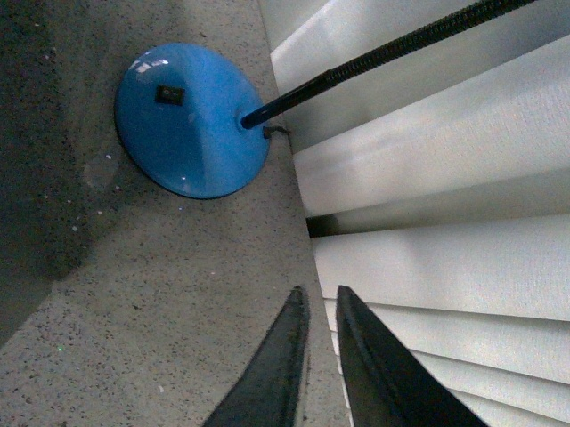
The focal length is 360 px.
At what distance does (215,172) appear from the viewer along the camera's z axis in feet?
1.02

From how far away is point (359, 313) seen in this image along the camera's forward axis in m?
0.09

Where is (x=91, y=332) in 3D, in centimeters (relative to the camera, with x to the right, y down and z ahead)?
(-14.0, 8.3, 25.4)

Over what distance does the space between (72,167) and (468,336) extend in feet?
1.02

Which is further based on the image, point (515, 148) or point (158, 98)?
point (158, 98)

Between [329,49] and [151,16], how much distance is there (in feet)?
0.53

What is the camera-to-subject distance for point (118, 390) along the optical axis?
0.26 meters

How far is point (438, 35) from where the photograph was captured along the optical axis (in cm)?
17.2

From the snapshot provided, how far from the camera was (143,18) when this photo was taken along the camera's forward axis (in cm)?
30.7

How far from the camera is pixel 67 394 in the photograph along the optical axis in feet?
0.79

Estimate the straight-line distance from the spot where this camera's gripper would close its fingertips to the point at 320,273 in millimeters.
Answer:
287

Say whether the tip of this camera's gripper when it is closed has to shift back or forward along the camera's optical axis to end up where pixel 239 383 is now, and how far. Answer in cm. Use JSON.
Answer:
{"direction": "back", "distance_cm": 3.6}

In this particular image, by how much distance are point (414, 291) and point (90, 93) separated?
0.975ft

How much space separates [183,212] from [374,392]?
260 millimetres

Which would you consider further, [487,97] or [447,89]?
[447,89]

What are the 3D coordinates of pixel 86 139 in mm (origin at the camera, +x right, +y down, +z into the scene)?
(-151, -60, 268)

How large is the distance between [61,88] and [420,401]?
0.31 metres

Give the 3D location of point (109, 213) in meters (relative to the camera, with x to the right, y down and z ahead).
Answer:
(-0.135, -0.003, 0.271)

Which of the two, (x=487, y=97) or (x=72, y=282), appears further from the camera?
(x=72, y=282)

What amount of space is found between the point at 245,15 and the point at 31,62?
0.21 metres

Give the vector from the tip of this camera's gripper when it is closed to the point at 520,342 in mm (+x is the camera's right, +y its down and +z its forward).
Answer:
(138, 54, 117)

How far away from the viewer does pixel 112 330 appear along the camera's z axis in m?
0.26

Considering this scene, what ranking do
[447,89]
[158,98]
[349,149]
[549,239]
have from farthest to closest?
1. [349,149]
2. [158,98]
3. [447,89]
4. [549,239]

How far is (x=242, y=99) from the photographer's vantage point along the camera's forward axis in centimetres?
32.7

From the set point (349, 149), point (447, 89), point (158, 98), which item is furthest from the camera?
point (349, 149)

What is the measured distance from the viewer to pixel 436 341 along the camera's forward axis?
0.881ft

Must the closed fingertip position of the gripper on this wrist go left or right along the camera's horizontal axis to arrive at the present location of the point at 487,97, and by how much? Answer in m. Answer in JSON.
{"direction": "right", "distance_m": 0.115}
